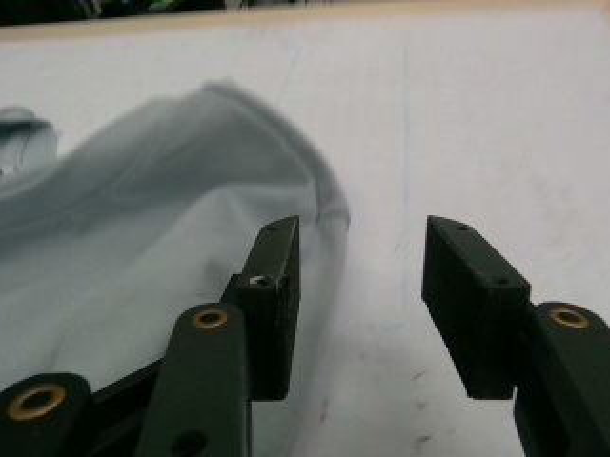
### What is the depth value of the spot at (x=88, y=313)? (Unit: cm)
13.8 cm

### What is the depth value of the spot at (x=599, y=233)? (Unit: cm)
14.7 cm

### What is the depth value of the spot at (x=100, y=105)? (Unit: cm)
27.2 cm

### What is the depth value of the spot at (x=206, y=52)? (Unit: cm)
30.7 cm

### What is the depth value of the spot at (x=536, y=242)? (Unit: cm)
14.9 cm

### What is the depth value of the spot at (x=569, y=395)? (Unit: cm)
5.2 cm

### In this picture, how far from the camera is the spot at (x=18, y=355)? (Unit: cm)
12.7 cm

